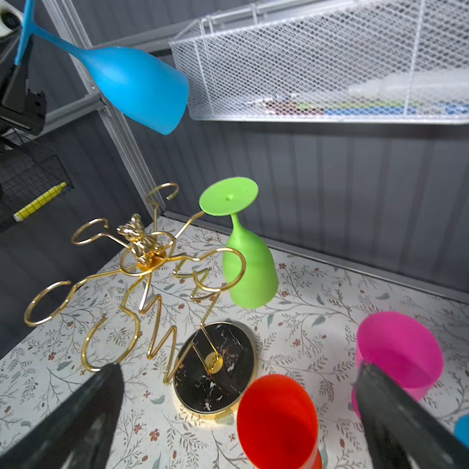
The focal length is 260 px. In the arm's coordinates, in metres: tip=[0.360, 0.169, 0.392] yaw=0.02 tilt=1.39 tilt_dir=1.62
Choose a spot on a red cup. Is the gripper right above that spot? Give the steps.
Red cup: at (276, 421)
Where the gripper would land: below the picture
Gap right in the picture ≈ -0.008 m
Gap up in the picture ≈ 0.083 m
Picture right, in the arm's axes = (cos(yaw), sin(yaw)) = (cos(0.02), sin(0.02)) = (1.000, 0.020)
Picture up, in the arm's axes = (-sin(yaw), cos(yaw)) = (-0.020, 1.000)
Move = gap right × picture right + gap up × picture up = -0.008 × (1.000, 0.020) + 0.083 × (-0.020, 1.000) = (-0.010, 0.083) m
Target = tip + move = (0.360, 0.169) + (-0.010, 0.083) = (0.350, 0.252) m
Length of the move = √((-0.010)² + 0.083²) = 0.084 m
Lined up (within 0.02 m)? 0.084 ≥ 0.02, so no
